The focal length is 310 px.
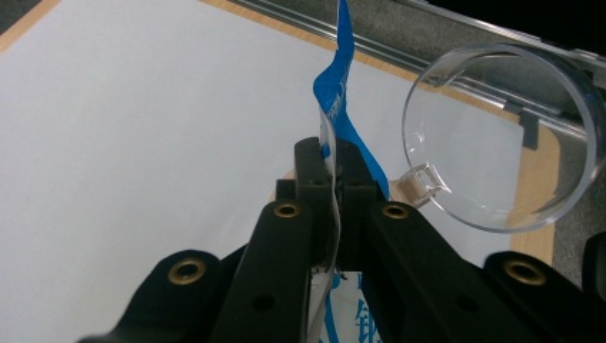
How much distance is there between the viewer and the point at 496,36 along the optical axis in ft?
4.018

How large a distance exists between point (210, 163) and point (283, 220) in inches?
8.32

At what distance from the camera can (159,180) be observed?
0.859 feet

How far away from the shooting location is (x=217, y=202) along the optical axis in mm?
260

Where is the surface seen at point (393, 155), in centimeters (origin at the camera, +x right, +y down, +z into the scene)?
(8.5, -1.6, 29.2)

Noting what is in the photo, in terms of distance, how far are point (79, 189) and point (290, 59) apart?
0.228 meters

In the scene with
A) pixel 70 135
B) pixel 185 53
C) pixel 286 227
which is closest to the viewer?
pixel 286 227

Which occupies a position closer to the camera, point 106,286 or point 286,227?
point 286,227

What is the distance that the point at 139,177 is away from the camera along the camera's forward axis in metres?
0.261

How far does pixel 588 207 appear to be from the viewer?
104.2cm

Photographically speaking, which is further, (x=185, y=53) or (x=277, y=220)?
(x=185, y=53)

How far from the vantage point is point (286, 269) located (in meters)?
0.060

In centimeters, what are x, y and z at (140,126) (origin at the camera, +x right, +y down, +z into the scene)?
(-14.7, -4.1, 28.0)

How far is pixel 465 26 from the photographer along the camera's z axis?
4.100 ft

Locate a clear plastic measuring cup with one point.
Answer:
[499, 135]

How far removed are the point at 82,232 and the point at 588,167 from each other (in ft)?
0.996

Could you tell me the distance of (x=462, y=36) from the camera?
122.6cm

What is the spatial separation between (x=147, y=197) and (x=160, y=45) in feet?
0.542
